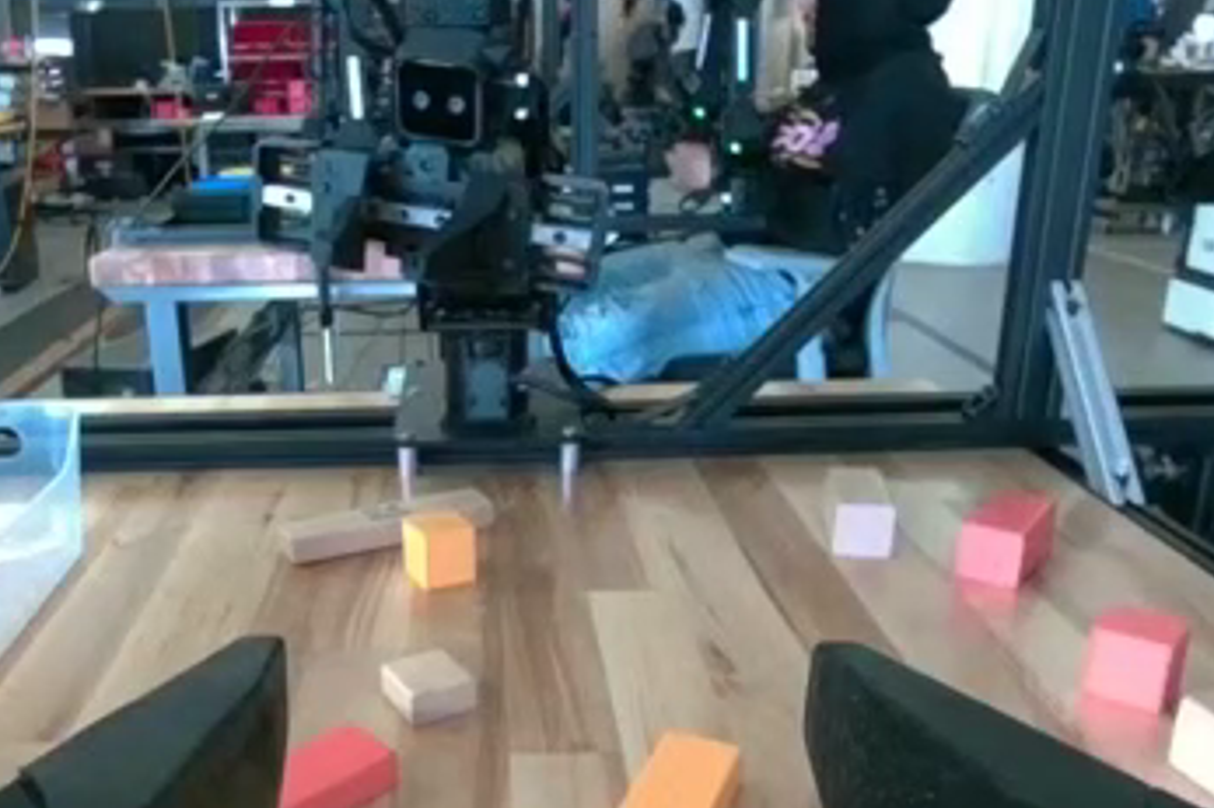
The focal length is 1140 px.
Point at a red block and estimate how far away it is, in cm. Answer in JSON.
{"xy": [1005, 536], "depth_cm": 54.5}
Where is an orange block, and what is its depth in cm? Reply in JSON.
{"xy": [680, 799], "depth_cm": 38.0}
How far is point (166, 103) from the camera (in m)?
4.077
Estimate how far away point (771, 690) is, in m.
0.470
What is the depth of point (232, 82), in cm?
398.0
